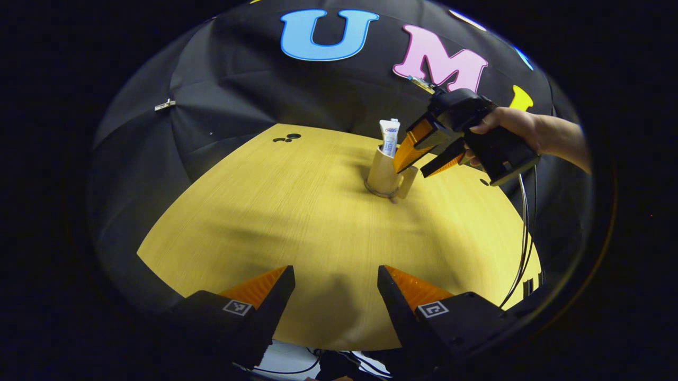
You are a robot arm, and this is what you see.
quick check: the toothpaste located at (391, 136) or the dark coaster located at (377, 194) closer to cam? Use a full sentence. The toothpaste located at (391, 136) and the dark coaster located at (377, 194) differ in depth, and the closer of them is the toothpaste.
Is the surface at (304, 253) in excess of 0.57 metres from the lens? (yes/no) no
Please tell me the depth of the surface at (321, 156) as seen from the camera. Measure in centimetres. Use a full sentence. From the lens, the surface at (321, 156) is about 48.3 centimetres away.
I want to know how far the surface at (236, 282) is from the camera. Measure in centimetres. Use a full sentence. Looking through the camera, the surface at (236, 282) is about 17.8 centimetres away.
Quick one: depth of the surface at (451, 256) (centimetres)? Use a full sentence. Relative to the camera, the surface at (451, 256) sits at a depth of 26.2 centimetres.
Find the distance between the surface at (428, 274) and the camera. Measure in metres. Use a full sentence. The surface at (428, 274) is at a depth of 0.231 metres.
